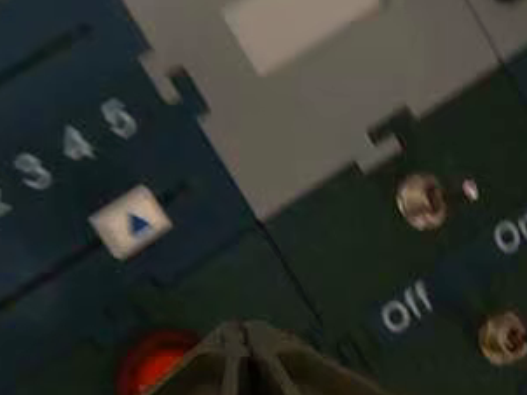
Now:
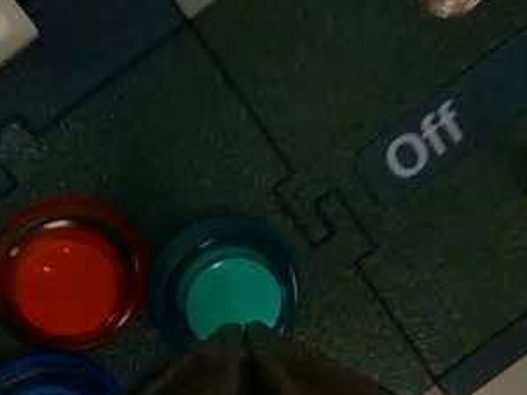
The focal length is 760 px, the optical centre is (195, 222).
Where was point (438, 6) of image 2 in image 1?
[414, 222]
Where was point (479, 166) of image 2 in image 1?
[444, 327]
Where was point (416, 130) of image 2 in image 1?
[401, 300]
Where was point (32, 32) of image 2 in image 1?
[170, 223]
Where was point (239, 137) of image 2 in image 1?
[288, 298]
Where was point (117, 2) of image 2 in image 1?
[217, 209]
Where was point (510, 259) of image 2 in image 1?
[468, 393]
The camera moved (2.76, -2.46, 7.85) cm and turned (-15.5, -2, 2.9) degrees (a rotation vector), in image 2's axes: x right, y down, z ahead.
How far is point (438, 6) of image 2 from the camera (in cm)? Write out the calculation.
In image 1: (414, 222)
Lens distortion: small
With the camera's turn undone = (414, 222) rotated by (15.5, 2, -2.9) degrees = (447, -3)
Parallax in x = 447 - 438 = 9 px, too small to triangulate
Depth ≈ 15.4 cm
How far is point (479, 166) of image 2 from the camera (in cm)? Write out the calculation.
In image 1: (444, 327)
Lens distortion: small
With the camera's turn undone = (444, 327) rotated by (15.5, 2, -2.9) degrees = (474, 107)
Parallax in y = 107 - 166 = -59 px
Pixels from centre = 107 - 222 = -115 px
Depth = (focal length · move down - pixels from centre · move ahead) / parallax = (760 · (-2.46) - (-115) · 7.85) / (-59) = (-1869.6 - (-902.75)) / (-59) = -966.85 / (-59) = 16.4 cm
